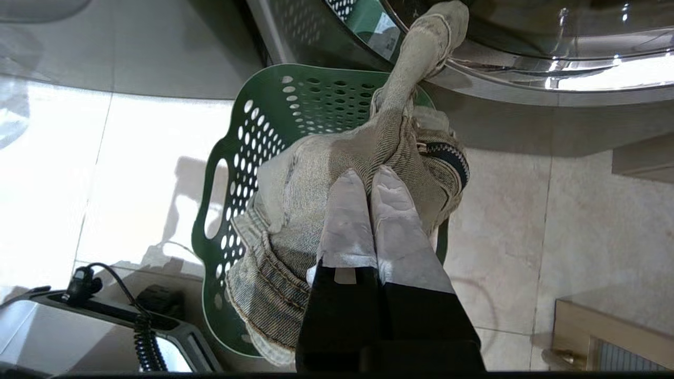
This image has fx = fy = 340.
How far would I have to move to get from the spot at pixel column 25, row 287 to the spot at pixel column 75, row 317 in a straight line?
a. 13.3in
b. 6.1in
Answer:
a.
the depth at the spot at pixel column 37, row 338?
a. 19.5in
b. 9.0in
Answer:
a.
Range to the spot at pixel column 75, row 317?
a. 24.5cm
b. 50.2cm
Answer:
b.
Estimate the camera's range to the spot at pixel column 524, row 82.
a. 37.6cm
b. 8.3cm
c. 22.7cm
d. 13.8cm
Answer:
a.
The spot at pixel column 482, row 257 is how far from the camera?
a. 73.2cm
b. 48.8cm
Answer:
a.
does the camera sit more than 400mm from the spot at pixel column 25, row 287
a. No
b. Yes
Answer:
b.
